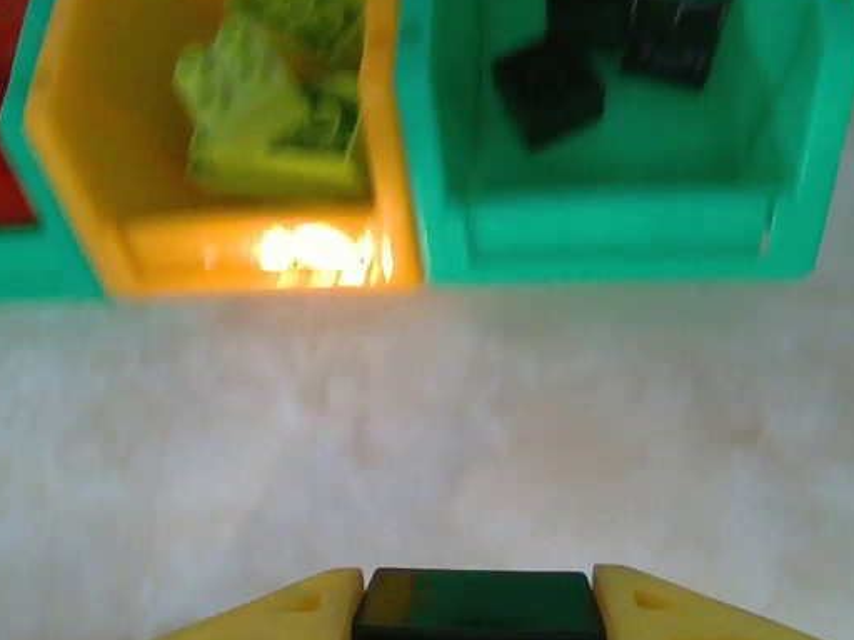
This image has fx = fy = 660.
Give me the width of the small black square brick at (551, 87), please.
Roughly 1.3in.
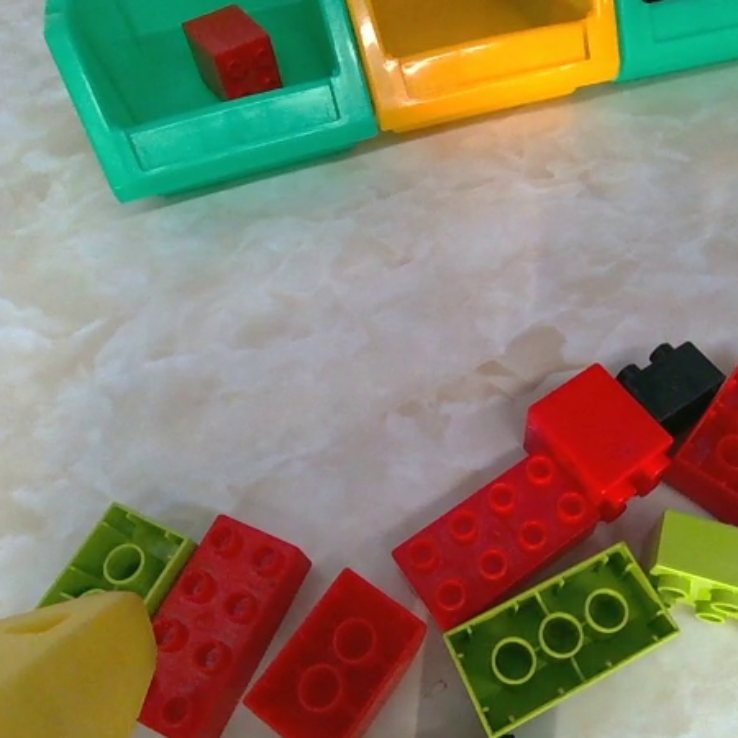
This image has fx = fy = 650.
Give me the width of the long lime brick at (543, 645), please.
Roughly 1.2in.
